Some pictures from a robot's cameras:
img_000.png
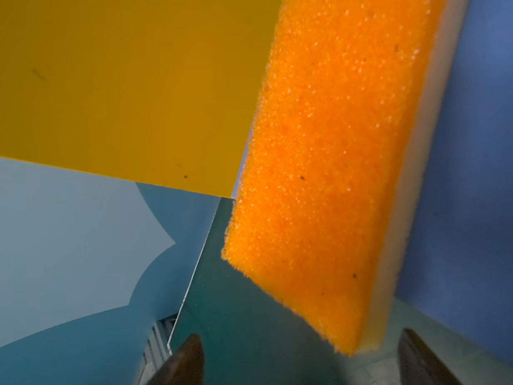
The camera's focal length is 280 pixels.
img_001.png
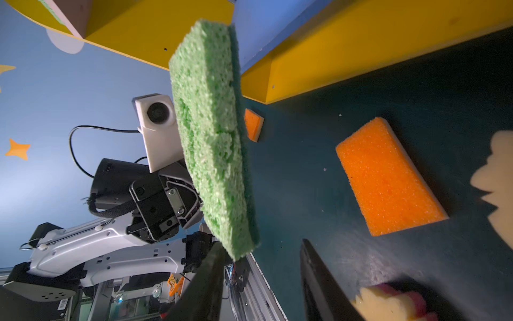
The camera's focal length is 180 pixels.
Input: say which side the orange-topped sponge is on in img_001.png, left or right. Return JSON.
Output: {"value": "right"}
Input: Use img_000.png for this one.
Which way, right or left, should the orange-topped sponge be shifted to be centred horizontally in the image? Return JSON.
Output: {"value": "left"}
